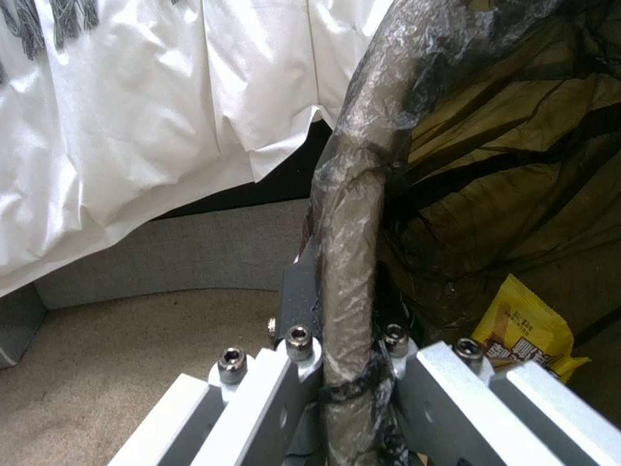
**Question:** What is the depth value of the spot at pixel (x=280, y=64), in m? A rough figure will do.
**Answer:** 0.41 m from the camera.

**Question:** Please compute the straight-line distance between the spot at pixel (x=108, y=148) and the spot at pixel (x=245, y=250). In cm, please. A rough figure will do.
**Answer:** Around 29 cm.

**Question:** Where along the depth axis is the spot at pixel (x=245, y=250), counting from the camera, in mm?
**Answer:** That's 684 mm.

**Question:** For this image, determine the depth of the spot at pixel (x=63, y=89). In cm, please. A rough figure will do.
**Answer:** It's 42 cm away.

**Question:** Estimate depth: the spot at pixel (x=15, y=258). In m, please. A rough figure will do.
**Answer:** 0.52 m from the camera.

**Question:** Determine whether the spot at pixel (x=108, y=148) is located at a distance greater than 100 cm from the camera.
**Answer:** nope

